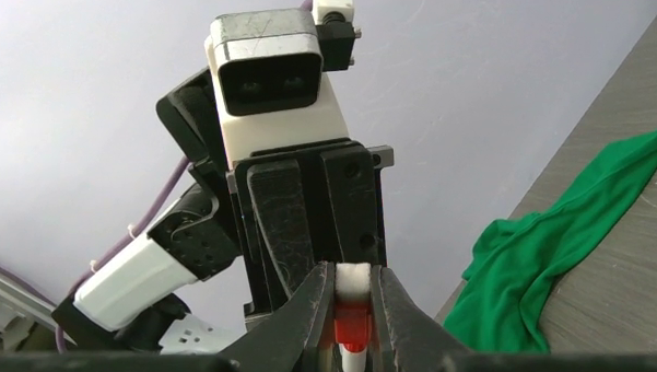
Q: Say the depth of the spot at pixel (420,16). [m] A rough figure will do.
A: ~0.74 metres.
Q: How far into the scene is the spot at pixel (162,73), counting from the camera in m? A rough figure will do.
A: ~0.73 metres.
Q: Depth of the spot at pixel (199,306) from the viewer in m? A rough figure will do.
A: ~0.74 metres.
